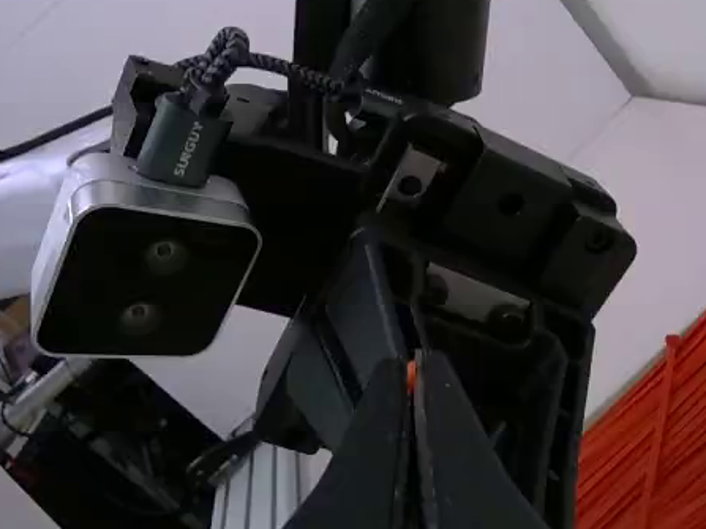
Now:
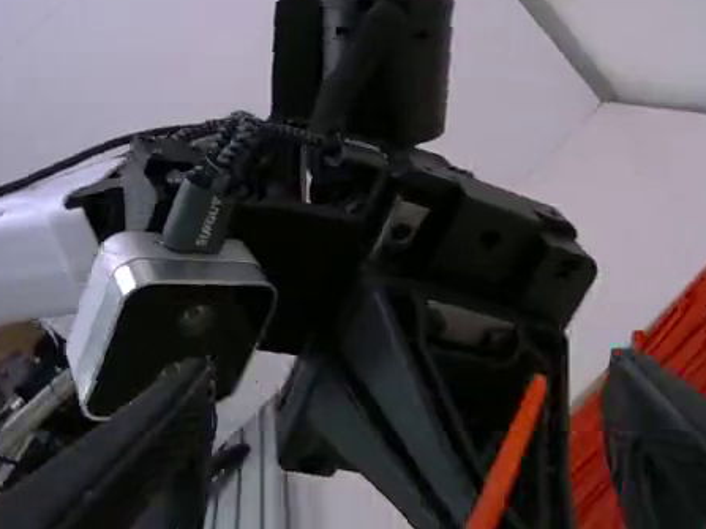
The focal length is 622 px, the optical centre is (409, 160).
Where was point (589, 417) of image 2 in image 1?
[618, 422]
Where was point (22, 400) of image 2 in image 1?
[37, 374]
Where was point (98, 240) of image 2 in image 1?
hidden
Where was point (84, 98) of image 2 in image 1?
[107, 75]
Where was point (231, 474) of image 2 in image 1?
[243, 459]
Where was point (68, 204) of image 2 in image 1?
moved
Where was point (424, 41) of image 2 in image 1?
moved
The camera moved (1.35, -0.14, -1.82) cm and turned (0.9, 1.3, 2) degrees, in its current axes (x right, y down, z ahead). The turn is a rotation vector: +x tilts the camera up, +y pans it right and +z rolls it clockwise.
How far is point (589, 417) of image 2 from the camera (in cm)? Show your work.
Match in image 1: (618, 422)
Lens distortion: small
Without the rotation = (618, 422) rotated by (-0.9, -1.3, -2) degrees = (613, 424)
Shift in x = 613 - 589 = 24 px
Pixels from centre = 613 - 409 = 204 px
Depth = (focal length * move right - pixels from centre * move ahead) / shift = (622 * 1.35 - 204 * (-1.82)) / 24 = (839.7 - (-371.28)) / 24 = 1210.98 / 24 = 50.5 cm
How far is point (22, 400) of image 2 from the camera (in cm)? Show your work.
Match in image 1: (37, 374)
Lens distortion: small
Without the rotation = (37, 374) rotated by (-0.9, -1.3, -2) degrees = (23, 401)
Shift in x = 23 - 22 = 1 px, too small to triangulate
Estimated depth ~ 171.5 cm
